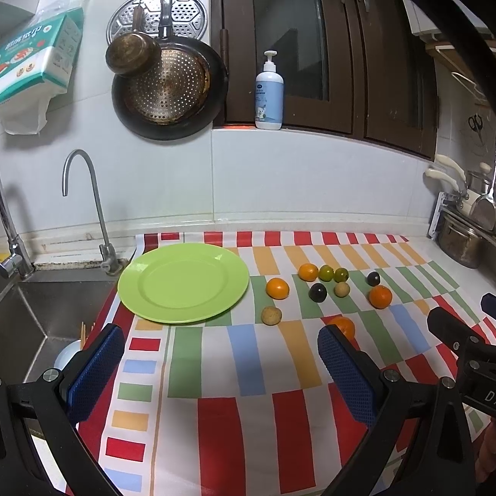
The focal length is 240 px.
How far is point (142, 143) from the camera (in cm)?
42.6
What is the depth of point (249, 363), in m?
0.262
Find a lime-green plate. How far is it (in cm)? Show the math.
Location: (184, 283)
Edge pixels: (117, 291), (248, 275)
Size in the image = √((248 − 117)² + (291 − 275)²) = 132 px
Physical size ≈ 21.8 cm
Depth = focal length × physical size / size in the image = 240 × 21.8 / 132 = 39.6 cm
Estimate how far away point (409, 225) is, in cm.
54.8
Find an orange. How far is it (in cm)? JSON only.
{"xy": [379, 296], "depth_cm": 31.6}
